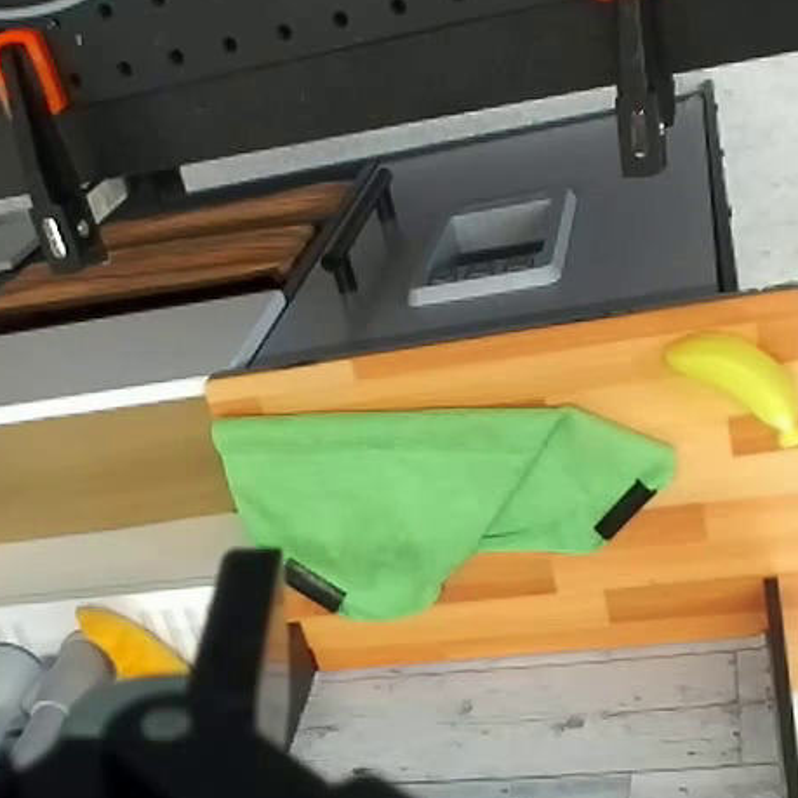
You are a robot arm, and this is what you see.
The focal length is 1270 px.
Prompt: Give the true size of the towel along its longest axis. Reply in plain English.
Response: Around 264 mm, longest side.

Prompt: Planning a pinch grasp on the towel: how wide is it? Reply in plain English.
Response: About 116 mm across.

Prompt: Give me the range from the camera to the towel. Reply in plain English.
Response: 822 mm from the camera.

